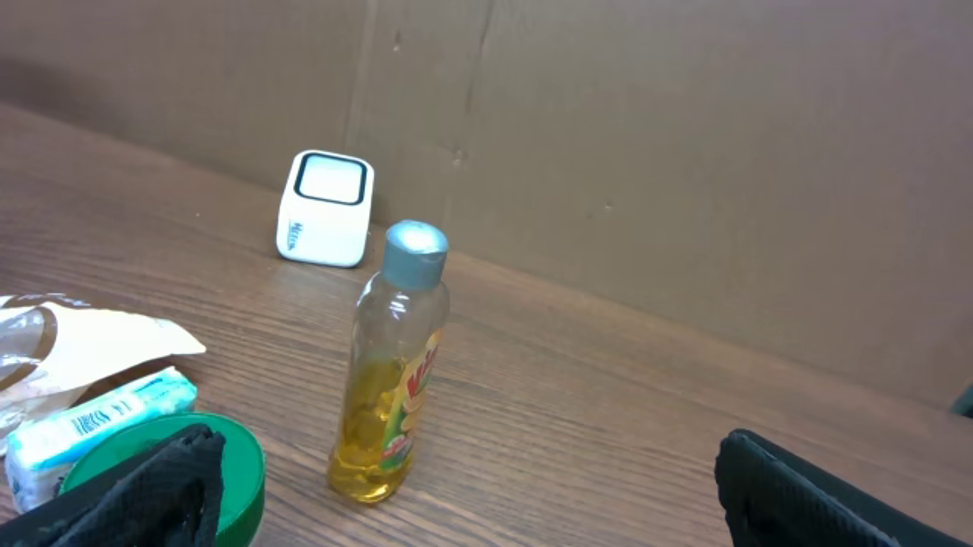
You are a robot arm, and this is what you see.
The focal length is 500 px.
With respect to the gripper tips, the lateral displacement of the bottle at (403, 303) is 4 cm to the left.
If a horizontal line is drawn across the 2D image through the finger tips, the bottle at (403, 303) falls above it.
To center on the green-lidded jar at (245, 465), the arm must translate left.
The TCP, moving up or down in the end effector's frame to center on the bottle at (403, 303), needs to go 4 cm down.
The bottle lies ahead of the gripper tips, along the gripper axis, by 14 cm.
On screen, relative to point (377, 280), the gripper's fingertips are lower.
